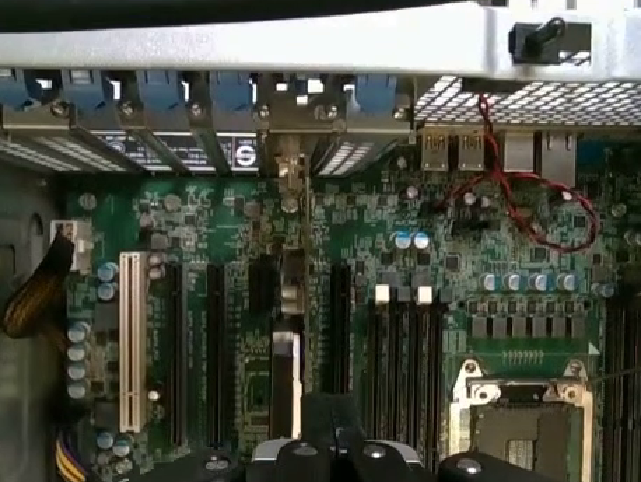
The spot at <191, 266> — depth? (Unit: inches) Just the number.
10.7
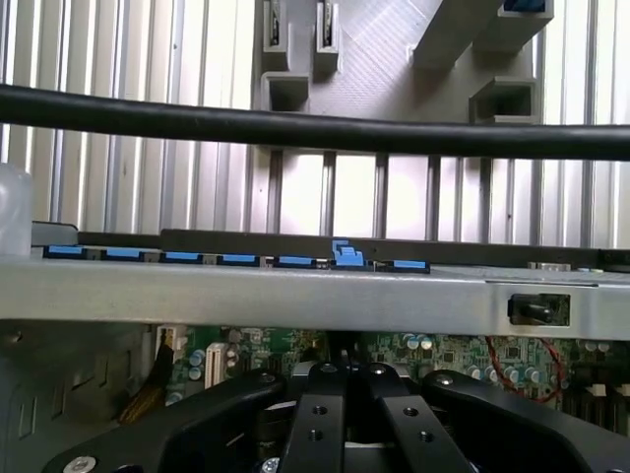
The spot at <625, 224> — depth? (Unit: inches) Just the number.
11.6
